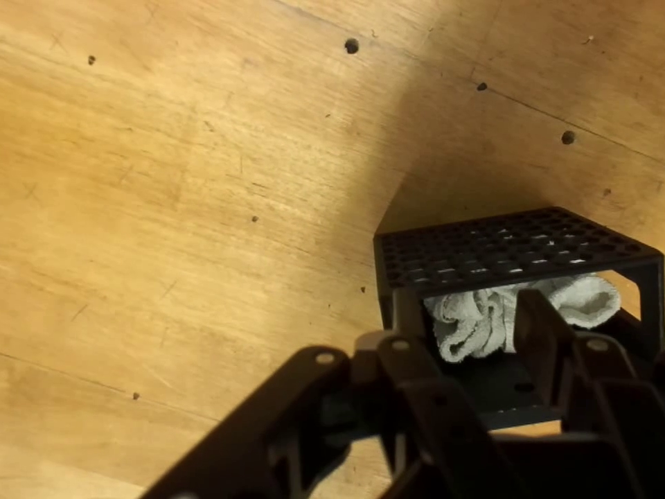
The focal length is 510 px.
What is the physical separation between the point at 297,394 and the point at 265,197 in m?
0.268

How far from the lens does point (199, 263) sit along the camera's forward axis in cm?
37.7

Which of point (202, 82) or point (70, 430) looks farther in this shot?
point (70, 430)

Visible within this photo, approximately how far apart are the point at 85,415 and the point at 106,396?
2.4 cm

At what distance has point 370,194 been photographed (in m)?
0.357

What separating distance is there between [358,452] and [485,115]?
0.279 meters

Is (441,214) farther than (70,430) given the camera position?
No

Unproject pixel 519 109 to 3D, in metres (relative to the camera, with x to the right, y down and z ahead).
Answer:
(0.127, -0.095, 0.336)

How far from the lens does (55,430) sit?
0.419 metres

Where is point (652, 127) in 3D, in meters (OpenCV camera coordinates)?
(0.221, -0.085, 0.333)

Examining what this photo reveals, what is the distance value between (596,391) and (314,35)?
296mm

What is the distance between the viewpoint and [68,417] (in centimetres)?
41.5

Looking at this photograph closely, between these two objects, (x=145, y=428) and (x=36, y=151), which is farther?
(x=145, y=428)

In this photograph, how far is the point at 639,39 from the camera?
12.59 inches

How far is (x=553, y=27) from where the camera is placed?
0.322 m

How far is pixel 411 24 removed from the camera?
32.8 cm

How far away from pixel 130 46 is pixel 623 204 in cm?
35.2

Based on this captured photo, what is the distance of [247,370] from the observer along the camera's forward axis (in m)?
0.397

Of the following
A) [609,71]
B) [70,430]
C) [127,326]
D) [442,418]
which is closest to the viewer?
[442,418]

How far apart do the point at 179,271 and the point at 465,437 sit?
0.323 m

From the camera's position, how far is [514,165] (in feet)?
1.135

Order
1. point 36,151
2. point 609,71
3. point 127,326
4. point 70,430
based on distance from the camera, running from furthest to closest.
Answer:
point 70,430 > point 127,326 > point 36,151 > point 609,71

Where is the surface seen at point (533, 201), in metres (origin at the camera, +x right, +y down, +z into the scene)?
(0.143, -0.034, 0.351)
